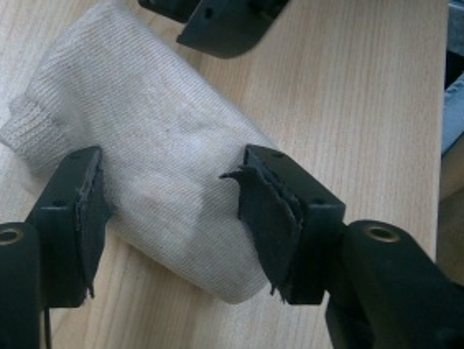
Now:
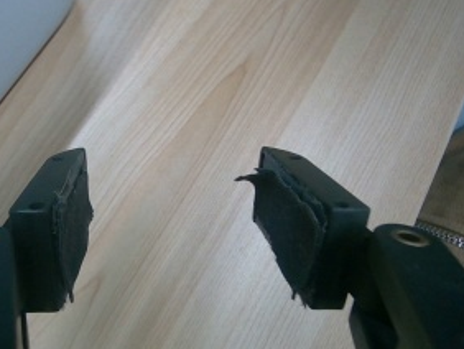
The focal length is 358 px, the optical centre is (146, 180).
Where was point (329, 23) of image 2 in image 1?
hidden
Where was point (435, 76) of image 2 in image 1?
[386, 198]
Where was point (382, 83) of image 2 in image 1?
hidden
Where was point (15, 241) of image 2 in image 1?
on the gripper
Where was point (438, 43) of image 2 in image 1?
[376, 138]
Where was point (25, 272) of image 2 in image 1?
on the gripper
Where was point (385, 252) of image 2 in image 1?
on the gripper
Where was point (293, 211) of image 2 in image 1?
on the gripper
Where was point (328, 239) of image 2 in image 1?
on the gripper
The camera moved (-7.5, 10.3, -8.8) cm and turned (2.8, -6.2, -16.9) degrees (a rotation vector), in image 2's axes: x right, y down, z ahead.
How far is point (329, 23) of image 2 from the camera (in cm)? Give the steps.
In image 1: hidden, so can't triangulate
Depth: about 21.7 cm
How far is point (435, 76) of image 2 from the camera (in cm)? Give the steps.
In image 1: (386, 198)
Lens distortion: small
Corrected for the turn = (386, 198) rotated by (-2.8, 6.2, 16.9) degrees = (428, 299)
Parallax in y = 299 - 76 = 223 px
Pixels from centre = 299 - 180 = 119 px
Depth = (focal length * move down - pixels from centre * move ahead) / parallax = (358 * 10.3 - 119 * (-8.8)) / 223 = (3687.4 - (-1047.2)) / 223 = 4734.6 / 223 = 21.2 cm
